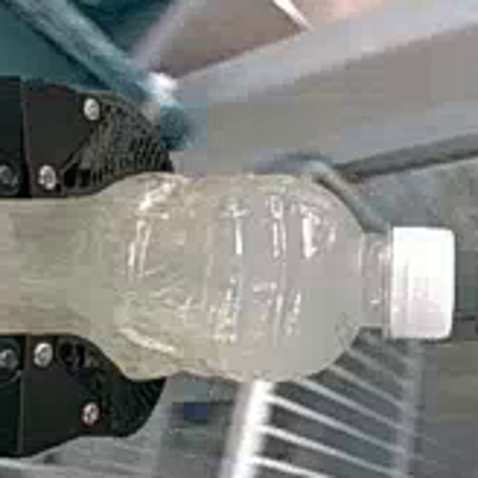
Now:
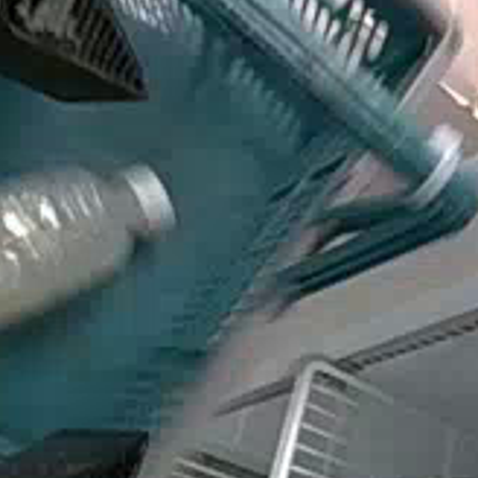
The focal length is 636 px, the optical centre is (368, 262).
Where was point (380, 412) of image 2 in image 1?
hidden
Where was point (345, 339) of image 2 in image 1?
hidden
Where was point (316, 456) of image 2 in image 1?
hidden
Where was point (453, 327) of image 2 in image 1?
hidden
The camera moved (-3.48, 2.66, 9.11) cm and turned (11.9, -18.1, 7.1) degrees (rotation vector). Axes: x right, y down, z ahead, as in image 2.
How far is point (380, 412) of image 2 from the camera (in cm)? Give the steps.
Same point in image 1: hidden, so can't triangulate
Depth: about 57.5 cm
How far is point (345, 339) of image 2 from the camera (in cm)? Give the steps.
Same point in image 1: hidden, so can't triangulate
Depth: about 48.4 cm
